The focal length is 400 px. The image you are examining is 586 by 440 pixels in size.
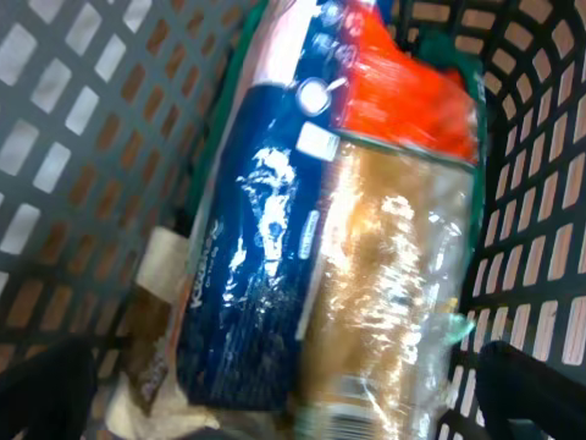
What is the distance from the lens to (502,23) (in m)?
0.247

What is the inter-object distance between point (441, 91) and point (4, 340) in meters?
0.277

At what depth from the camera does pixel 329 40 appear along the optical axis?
203mm

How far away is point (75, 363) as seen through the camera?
0.285 feet

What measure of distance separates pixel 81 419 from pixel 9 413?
0.083ft

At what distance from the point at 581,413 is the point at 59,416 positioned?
9.8 cm

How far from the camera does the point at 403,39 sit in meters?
0.284

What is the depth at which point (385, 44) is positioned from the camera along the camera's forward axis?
0.707 ft

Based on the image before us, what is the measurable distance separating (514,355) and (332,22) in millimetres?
179

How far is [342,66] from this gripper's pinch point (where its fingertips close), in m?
0.160

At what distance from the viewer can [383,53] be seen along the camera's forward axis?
214mm

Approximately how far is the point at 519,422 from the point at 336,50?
0.179 meters

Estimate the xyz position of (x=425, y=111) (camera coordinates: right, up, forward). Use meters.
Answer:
(0.073, 0.059, 0.219)

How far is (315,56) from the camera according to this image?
0.659 feet

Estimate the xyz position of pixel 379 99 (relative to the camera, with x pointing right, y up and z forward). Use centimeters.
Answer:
(4.5, 6.4, 21.1)

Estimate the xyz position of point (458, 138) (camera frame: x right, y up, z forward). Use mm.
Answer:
(92, 45, 223)

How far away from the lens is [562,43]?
0.209 metres

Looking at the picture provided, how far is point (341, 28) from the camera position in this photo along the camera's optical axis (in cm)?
20.5
